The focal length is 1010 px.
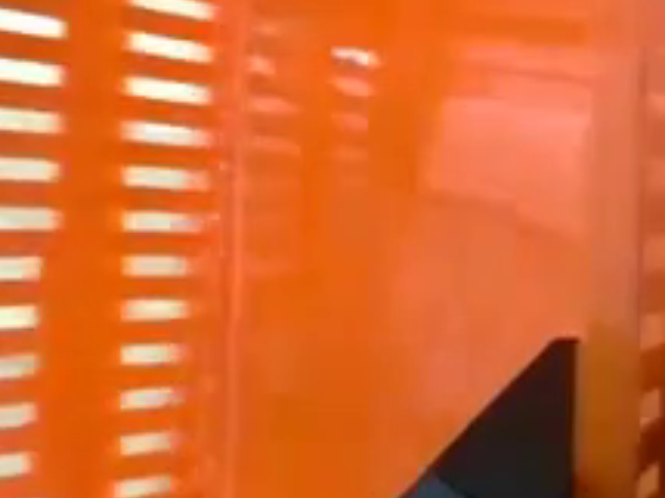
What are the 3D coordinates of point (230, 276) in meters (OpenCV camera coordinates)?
(-0.018, 0.005, 0.200)

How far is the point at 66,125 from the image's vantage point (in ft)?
0.623

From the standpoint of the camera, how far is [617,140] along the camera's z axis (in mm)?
82

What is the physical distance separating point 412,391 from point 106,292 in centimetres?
6.0

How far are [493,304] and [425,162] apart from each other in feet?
0.091

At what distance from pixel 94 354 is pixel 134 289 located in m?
0.013

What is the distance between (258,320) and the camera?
196mm

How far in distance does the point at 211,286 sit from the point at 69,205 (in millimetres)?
29

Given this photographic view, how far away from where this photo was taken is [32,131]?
18.7 centimetres

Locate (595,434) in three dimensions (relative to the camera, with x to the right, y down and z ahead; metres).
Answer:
(0.021, 0.015, 0.079)

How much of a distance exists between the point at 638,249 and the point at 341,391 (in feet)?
0.354

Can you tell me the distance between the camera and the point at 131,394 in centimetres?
19.6

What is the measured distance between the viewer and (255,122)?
0.195 meters

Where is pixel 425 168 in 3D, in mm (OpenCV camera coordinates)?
(16, -14, 172)

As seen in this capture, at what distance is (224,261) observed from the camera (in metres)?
0.200

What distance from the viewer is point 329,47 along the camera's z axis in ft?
0.606

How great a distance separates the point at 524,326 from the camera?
160 millimetres
